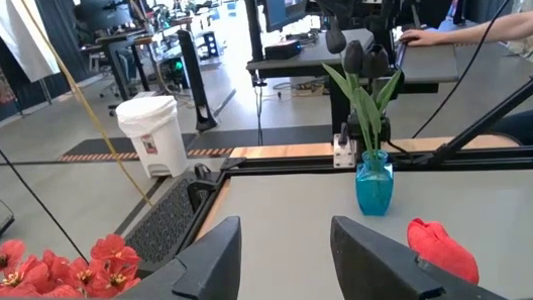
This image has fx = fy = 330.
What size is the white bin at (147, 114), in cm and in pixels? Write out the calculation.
True size ≈ 61.3 cm
Edges: (144, 98), (158, 175)
Size in pixels = √((158 − 144)² + (175 − 98)²) = 78 px
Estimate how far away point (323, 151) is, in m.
0.89
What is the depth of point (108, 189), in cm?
263.0
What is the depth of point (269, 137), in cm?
296.8
